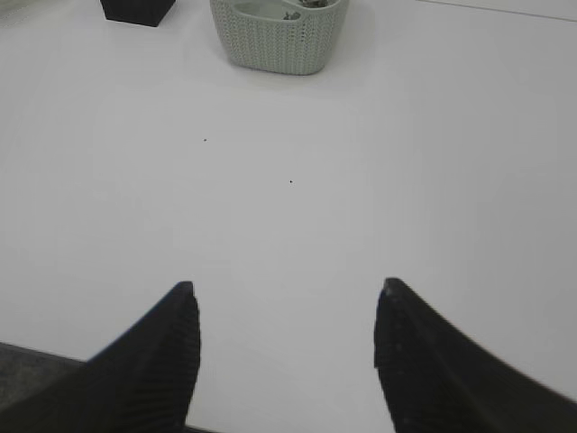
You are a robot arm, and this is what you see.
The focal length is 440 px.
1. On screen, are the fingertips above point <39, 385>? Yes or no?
Yes.
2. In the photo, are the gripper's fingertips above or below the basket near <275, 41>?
In the photo, the gripper's fingertips are below the basket near <275, 41>.
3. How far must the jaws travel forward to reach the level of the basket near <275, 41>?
408 mm along the approach axis.
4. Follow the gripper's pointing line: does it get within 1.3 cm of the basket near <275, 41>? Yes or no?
no
